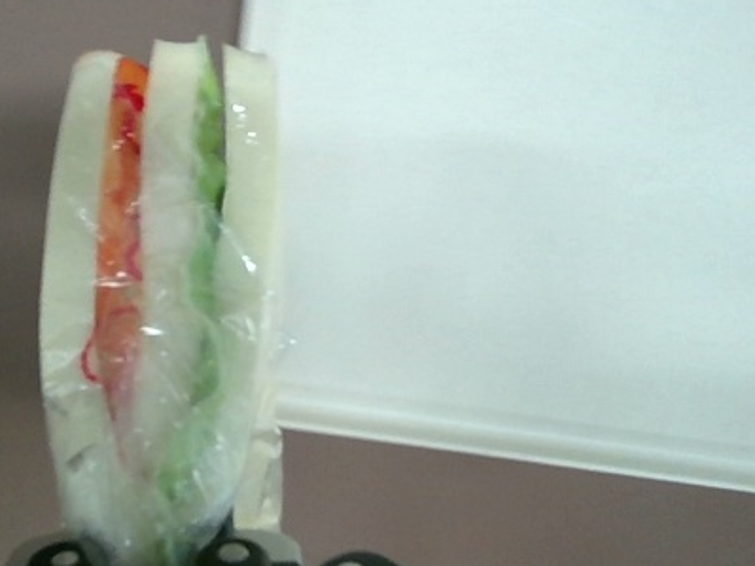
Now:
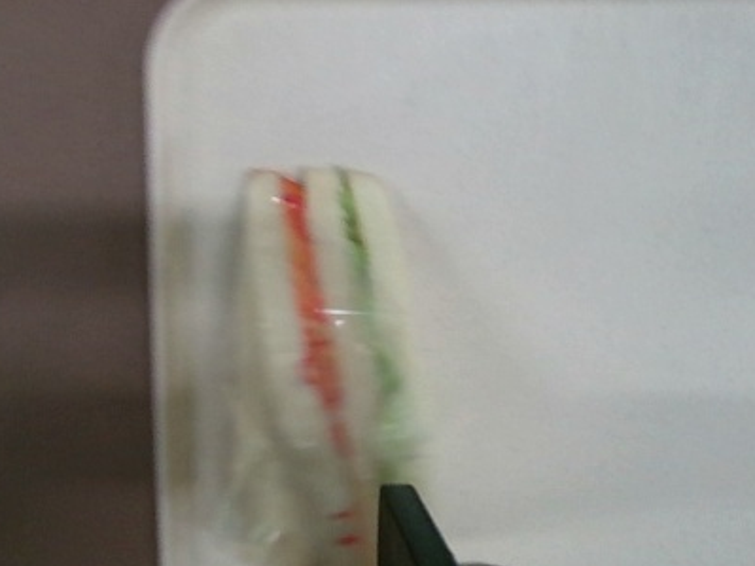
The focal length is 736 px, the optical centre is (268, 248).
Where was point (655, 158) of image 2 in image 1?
[668, 34]
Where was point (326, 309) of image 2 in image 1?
moved
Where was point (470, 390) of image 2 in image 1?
[484, 211]
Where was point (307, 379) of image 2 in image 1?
moved
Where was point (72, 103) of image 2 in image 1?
out of view
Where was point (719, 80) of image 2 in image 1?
out of view
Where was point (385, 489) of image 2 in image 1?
on the gripper
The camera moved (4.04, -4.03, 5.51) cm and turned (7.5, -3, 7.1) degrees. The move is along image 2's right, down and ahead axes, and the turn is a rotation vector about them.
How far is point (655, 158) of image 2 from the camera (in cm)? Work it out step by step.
In image 1: (668, 34)
Lens distortion: small
Corrected for the turn = (668, 34) rotated by (-7.5, 3, -7.1) degrees = (681, 81)
Shift in y = 81 - 158 = -77 px
Pixels from centre = 81 - 248 = -167 px
Depth = (focal length * move down - pixels from centre * move ahead) / shift = (736 * (-4.03) - (-167) * 5.51) / (-77) = (-2966.08 - (-920.17)) / (-77) = -2045.91 / (-77) = 26.6 cm
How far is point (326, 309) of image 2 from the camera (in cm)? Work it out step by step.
In image 1: it moved, so can't triangulate
Depth ~ 23.8 cm
